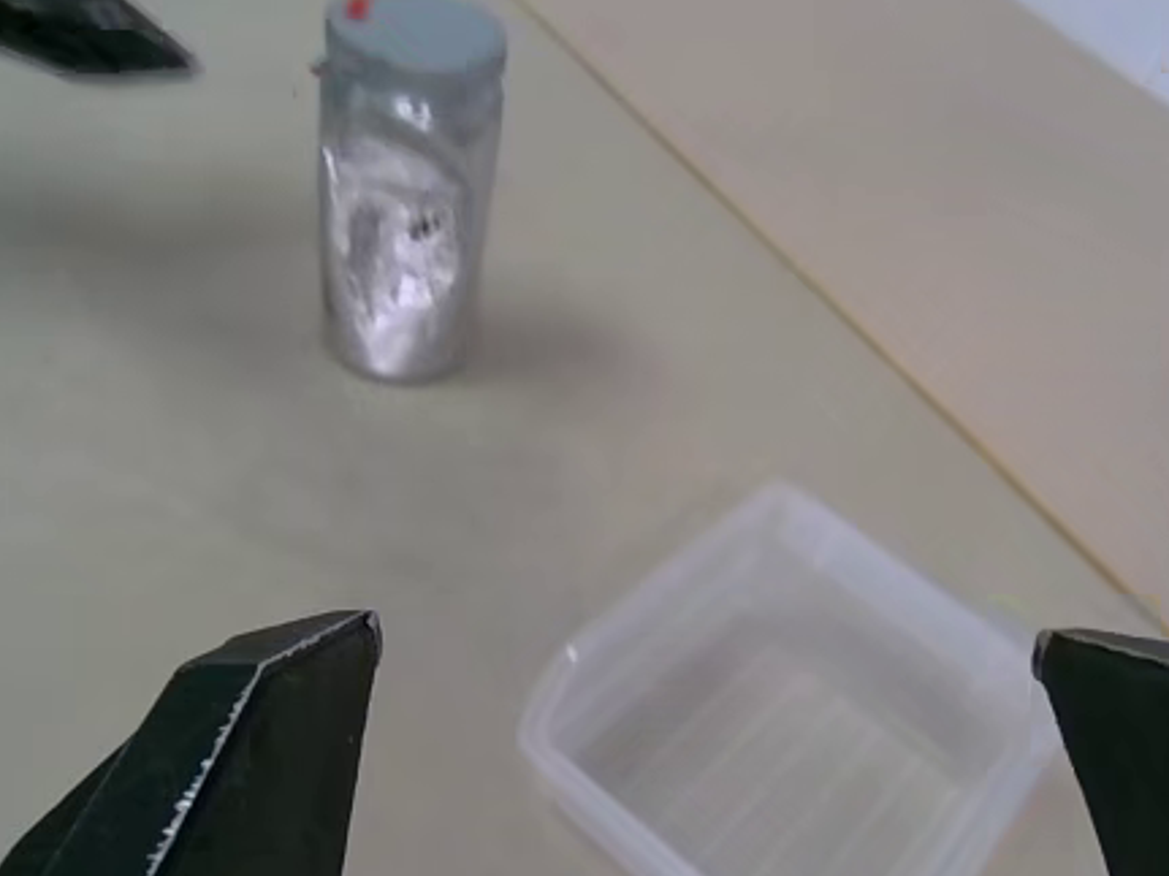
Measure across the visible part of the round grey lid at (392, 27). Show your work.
True size ≈ 4.6 cm
Endpoints: (329, 13), (504, 54)
Size in pixels = √((504 - 329)² + (54 - 13)²) = 180 px
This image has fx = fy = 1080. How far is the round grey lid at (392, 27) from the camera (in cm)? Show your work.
Distance = focal length × true size / size in pixels = 1080 × 4.6 / 180 = 27.6 cm
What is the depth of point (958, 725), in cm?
30.2
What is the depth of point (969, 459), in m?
0.397
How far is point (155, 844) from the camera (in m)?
0.061
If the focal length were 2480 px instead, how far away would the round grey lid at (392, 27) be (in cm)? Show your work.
Distance = focal length × true size / size in pixels = 2480 × 4.6 / 180 = 63.4 cm
